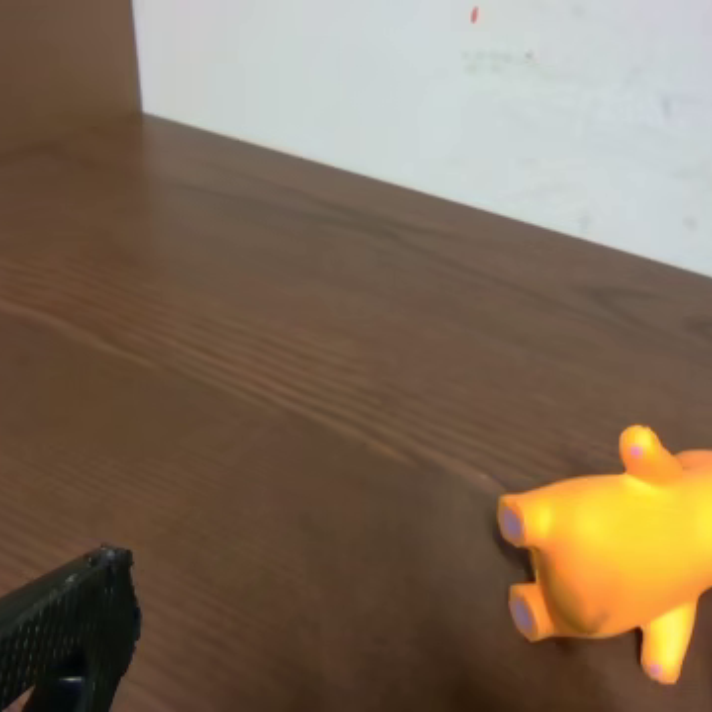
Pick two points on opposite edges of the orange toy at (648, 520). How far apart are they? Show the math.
Real size: about 7.6 cm
Edge pixels: (611, 636), (670, 454)
Apparent size = sqrt((670 - 611)^2 + (636 - 454)^2) = 191 px
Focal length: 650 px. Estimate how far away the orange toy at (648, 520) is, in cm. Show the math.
Depth = focal length * real size / apparent size = 650 * 7.6 / 191 = 25.9 cm
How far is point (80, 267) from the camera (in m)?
0.444
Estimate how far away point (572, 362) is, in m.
0.443
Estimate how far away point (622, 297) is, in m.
0.529
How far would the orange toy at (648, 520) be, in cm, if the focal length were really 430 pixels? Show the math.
Depth = focal length * real size / apparent size = 430 * 7.6 / 191 = 17.1 cm
